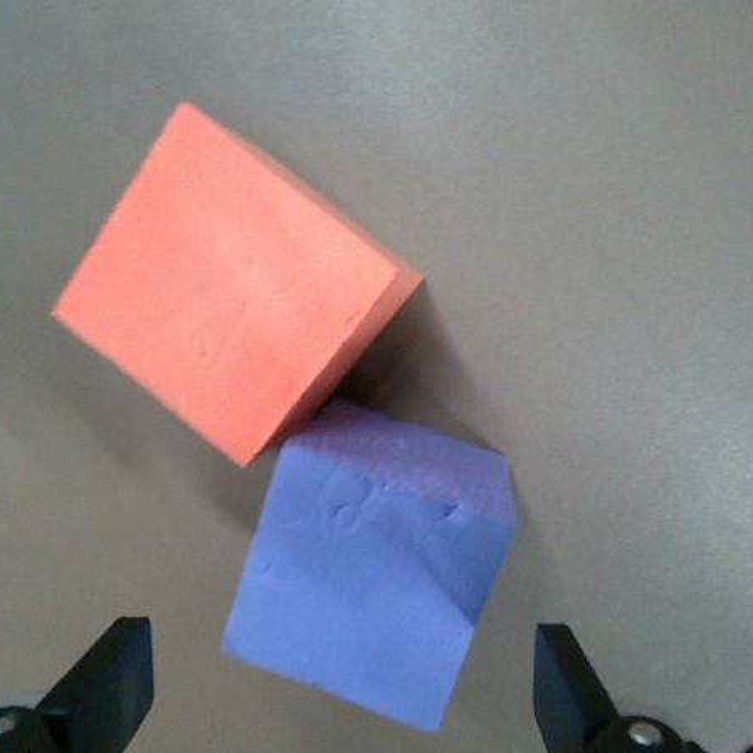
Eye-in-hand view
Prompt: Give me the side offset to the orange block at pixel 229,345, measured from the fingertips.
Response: left by 1.0 in

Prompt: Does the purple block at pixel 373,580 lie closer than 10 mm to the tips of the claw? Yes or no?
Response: no

